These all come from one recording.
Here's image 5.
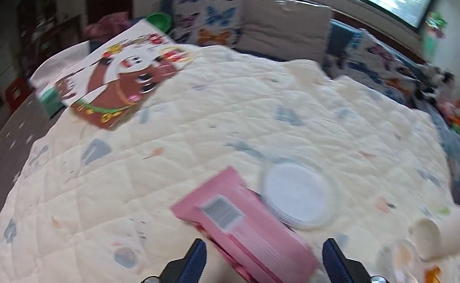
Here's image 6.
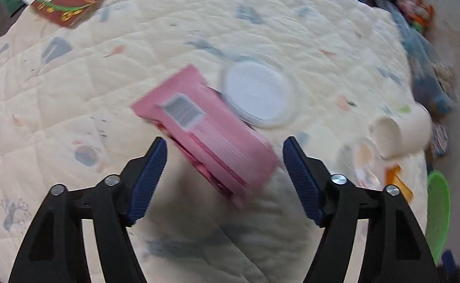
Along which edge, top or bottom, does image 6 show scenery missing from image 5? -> bottom
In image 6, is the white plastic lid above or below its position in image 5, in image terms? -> above
